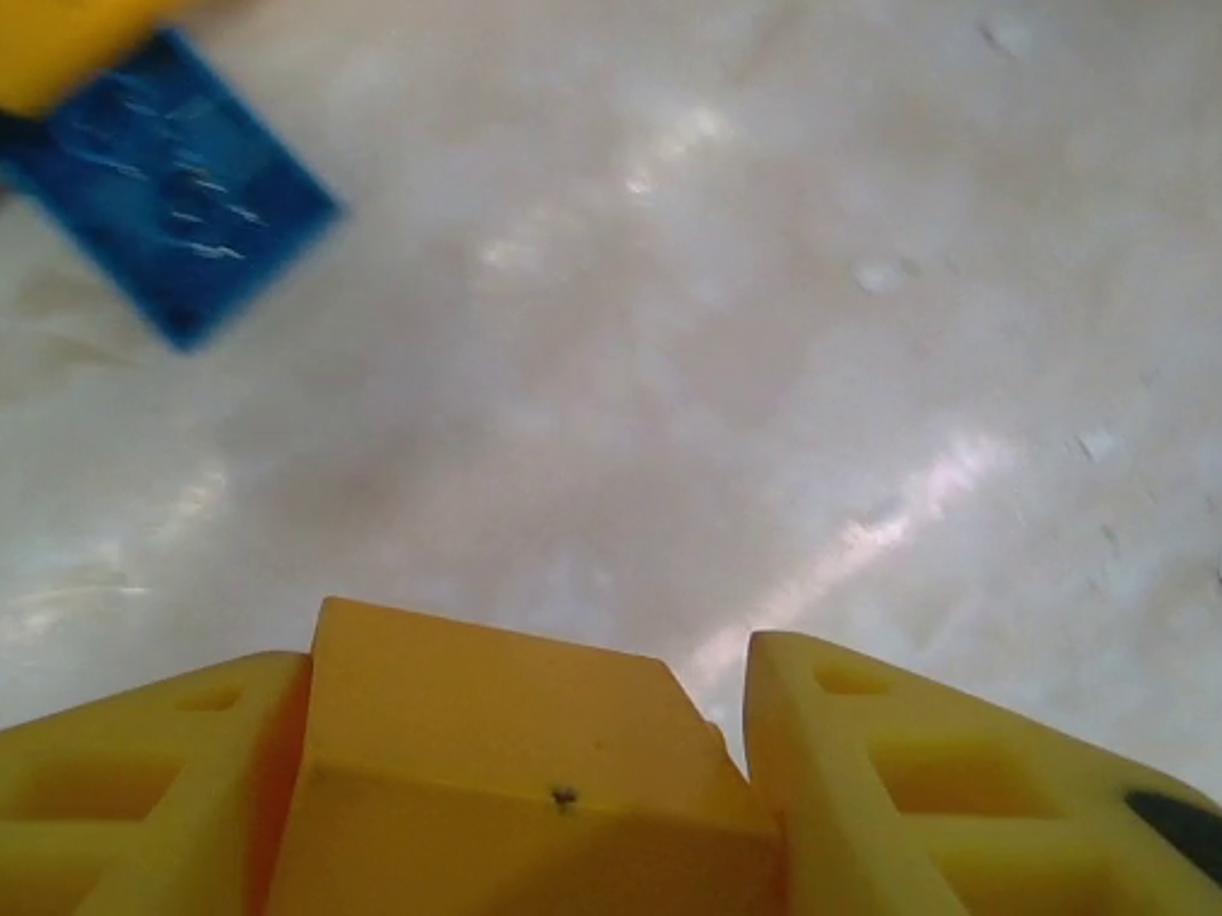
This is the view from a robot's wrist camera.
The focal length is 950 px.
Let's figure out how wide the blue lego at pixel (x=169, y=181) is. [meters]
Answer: Roughly 0.037 m
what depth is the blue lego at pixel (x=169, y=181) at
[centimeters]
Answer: Roughly 13.5 cm
